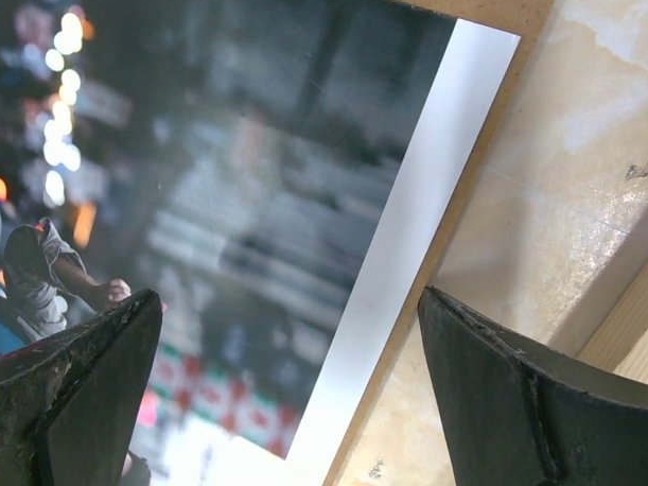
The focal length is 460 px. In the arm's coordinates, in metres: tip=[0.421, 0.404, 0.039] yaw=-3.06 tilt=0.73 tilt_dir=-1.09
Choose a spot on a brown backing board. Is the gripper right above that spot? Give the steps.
Brown backing board: at (490, 2)
Going straight down, the gripper lands at: (302, 285)
Error right in the image ≈ 0.054 m
Error up in the image ≈ 0.087 m
Image right, in the arm's axes = (cos(yaw), sin(yaw)) = (cos(-3.06), sin(-3.06)) = (-0.997, -0.082)
Image up, in the arm's axes = (-sin(yaw), cos(yaw)) = (0.082, -0.997)
Move = error right × image right + error up × image up = 0.054 × (-0.997, -0.082) + 0.087 × (0.082, -0.997) = (-0.047, -0.091) m
Target = tip + move = (0.421, 0.404) + (-0.047, -0.091) = (0.374, 0.313) m
Distance to move = √((-0.047)² + (-0.091)²) = 0.102 m
Lined up (within 0.02 m)? 0.102 ≥ 0.02, so no
